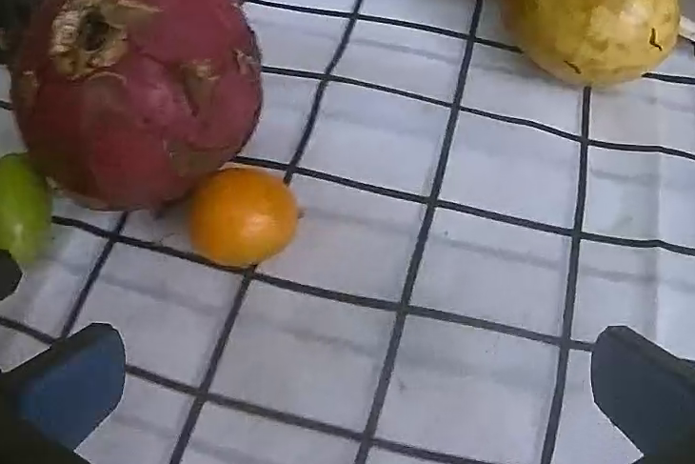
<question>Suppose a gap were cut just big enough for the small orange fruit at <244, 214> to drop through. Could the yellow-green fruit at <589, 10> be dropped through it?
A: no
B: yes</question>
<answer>A</answer>
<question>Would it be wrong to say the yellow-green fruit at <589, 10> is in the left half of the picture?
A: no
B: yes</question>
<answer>B</answer>
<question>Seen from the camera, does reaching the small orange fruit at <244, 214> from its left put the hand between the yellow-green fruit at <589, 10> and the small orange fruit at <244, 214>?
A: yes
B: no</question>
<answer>B</answer>
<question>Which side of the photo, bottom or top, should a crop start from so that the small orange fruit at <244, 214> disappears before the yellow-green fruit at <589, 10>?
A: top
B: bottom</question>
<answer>B</answer>
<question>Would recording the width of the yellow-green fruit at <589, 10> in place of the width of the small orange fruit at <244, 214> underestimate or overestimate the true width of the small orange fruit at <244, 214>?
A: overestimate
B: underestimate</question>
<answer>A</answer>
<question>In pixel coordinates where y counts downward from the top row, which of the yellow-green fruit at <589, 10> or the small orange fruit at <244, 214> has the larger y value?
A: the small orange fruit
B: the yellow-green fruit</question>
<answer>A</answer>
